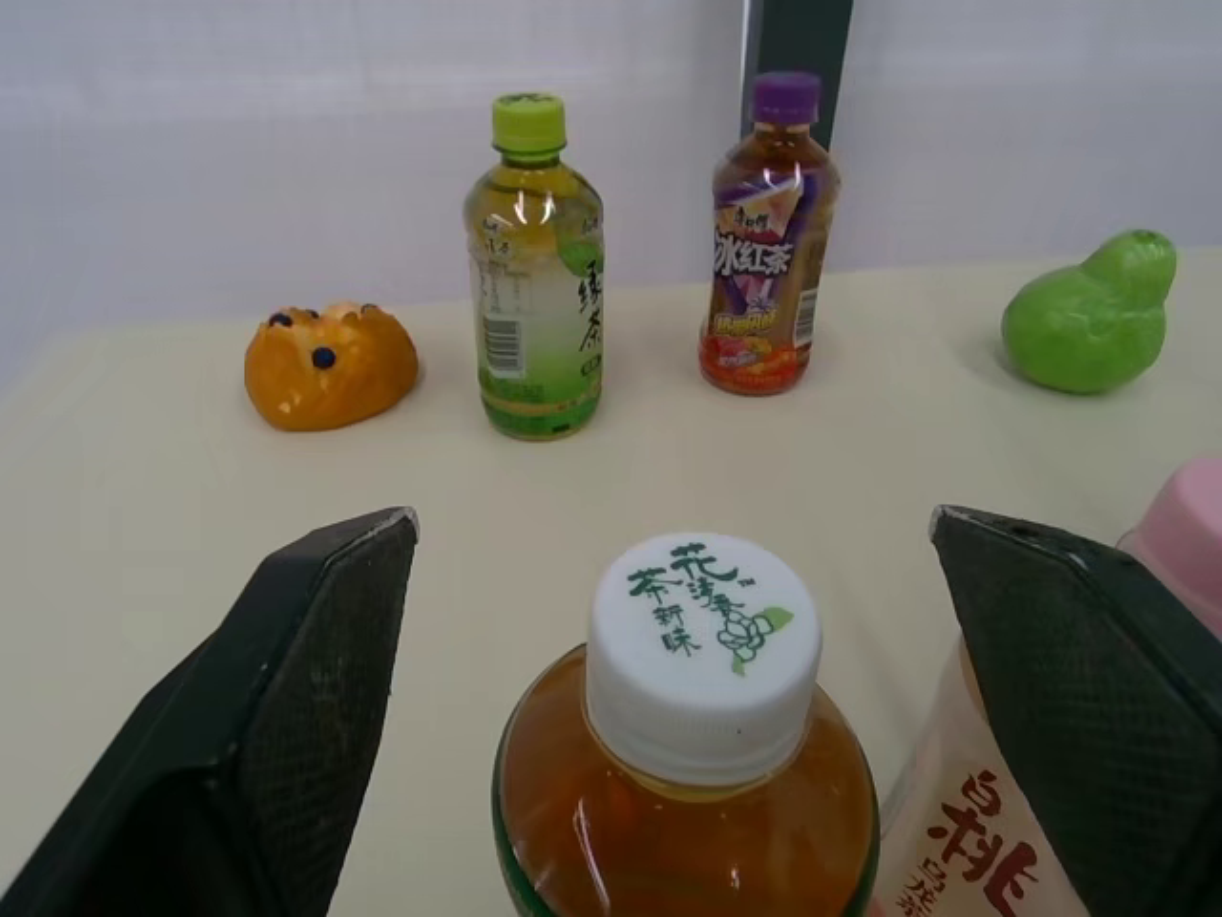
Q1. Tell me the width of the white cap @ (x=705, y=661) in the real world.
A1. It measures about 2.7 cm.

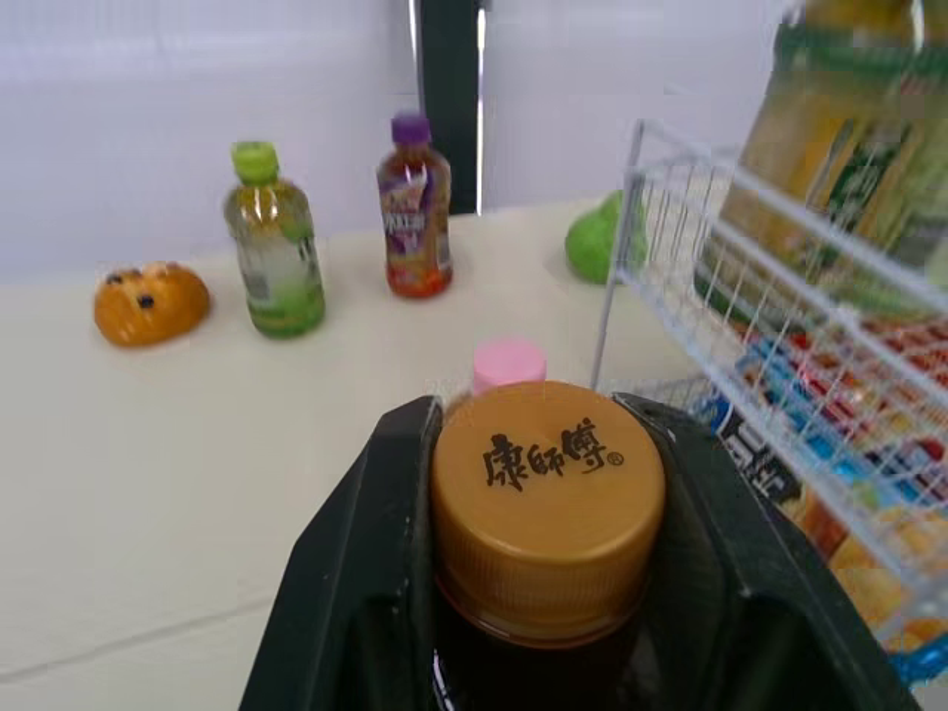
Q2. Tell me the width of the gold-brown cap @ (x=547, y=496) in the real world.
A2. It measures about 2.7 cm.

